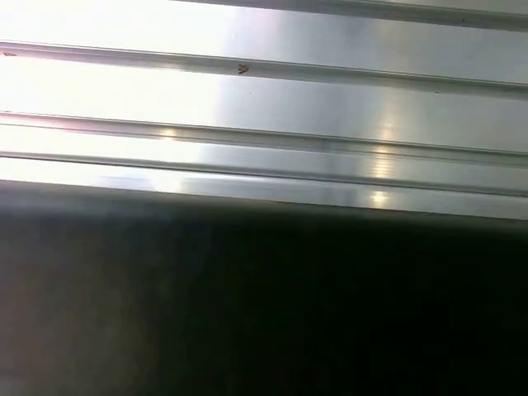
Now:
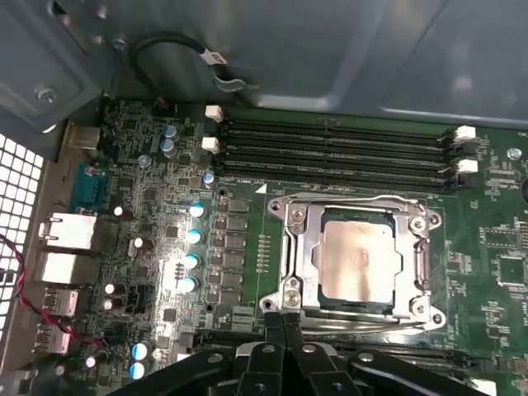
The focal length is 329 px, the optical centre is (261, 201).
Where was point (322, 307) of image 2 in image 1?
out of view
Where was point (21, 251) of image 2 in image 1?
out of view
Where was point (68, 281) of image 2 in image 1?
out of view
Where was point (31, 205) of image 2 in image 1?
out of view
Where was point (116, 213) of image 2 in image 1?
out of view
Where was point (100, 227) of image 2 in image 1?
out of view
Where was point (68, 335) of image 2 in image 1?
out of view
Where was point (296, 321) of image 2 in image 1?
out of view
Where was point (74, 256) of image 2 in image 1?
out of view
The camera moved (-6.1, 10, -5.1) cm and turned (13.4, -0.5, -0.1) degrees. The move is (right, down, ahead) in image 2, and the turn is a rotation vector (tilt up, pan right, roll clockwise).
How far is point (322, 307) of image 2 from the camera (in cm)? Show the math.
In image 1: out of view, so can't triangulate
Depth by eye ~ 17.8 cm
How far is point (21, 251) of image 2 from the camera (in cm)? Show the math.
In image 1: out of view, so can't triangulate
Depth by eye ~ 14.8 cm
